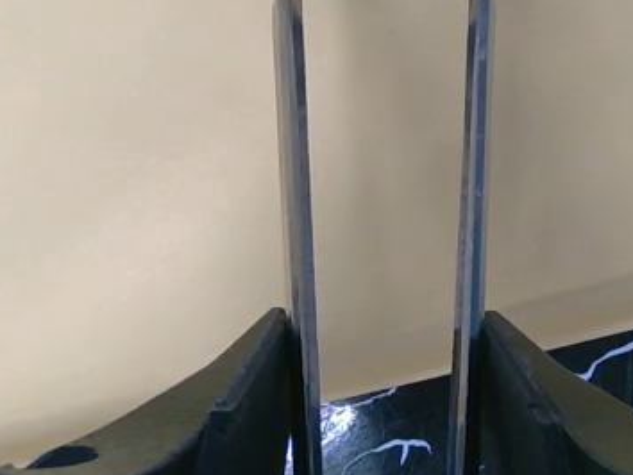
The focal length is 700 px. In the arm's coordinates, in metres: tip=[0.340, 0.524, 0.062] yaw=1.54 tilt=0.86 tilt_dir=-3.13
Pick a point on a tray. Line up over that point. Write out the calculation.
Tray: pixel (49, 216)
Where the gripper would land: (391, 302)
Error right in the picture: about -0.096 m
Error up in the picture: about 0.024 m
Picture right, in the arm's axes = (cos(yaw), sin(yaw)) = (cos(1.54), sin(1.54)) = (0.031, 1.000)
Picture up, in the arm's axes = (-sin(yaw), cos(yaw)) = (-1.000, 0.031)
Move = error right * picture right + error up * picture up = -0.096 * (0.031, 1.000) + 0.024 * (-1.000, 0.031) = (-0.027, -0.095) m
Goal = tip + move = (0.340, 0.524) + (-0.027, -0.095) = (0.313, 0.429) m
Length of the move = sqrt((-0.027)^2 + (-0.095)^2) = 0.099 m
Already lined up (within 0.02 m)? 0.099 >= 0.02, so no
